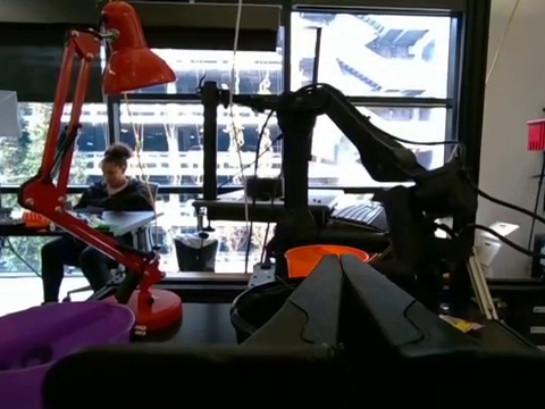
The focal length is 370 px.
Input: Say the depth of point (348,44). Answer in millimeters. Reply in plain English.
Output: The z-distance from the camera to point (348,44) is 3375 mm.
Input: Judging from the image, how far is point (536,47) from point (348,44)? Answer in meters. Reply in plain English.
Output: The real-world distance between point (536,47) and point (348,44) is approximately 1.547 m.
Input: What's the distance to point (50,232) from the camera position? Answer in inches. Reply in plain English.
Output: The depth of point (50,232) is 78.9 in.
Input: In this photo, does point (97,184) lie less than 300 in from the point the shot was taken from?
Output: yes
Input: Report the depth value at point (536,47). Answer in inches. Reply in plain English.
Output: The range from the camera to point (536,47) is 112.3 in.
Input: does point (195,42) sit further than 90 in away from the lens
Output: yes
